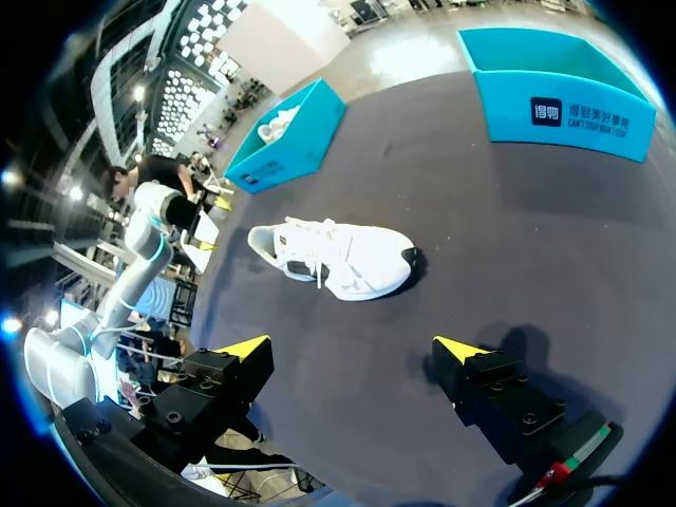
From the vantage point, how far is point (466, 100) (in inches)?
13.80

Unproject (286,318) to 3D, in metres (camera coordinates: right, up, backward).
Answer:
(-0.131, -0.117, -0.417)

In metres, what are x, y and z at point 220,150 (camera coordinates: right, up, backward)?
(-3.917, 3.223, -5.133)

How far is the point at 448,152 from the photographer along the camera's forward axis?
1.106 feet

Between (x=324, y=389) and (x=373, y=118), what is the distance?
24.29 inches

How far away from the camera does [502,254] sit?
0.790ft

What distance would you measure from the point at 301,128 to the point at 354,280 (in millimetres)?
423

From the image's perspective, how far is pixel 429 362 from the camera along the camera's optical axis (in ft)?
0.815

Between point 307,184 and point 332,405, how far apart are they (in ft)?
1.632

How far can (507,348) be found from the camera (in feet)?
0.656

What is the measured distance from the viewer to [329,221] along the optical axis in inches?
12.06

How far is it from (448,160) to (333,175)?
0.871ft

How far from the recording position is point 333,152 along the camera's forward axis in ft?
1.750

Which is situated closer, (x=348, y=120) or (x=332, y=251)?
(x=332, y=251)

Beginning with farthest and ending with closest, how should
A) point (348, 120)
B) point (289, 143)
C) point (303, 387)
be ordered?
point (348, 120) → point (289, 143) → point (303, 387)

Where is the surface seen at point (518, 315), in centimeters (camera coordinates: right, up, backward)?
(19.7, -6.6, -20.6)

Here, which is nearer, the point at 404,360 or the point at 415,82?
the point at 404,360

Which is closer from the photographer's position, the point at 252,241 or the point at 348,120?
the point at 252,241

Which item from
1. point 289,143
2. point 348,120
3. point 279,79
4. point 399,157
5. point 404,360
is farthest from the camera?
point 279,79

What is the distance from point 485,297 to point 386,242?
0.476 feet

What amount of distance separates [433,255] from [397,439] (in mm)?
267

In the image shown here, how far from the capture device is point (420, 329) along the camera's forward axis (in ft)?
0.892

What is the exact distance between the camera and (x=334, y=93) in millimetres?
559
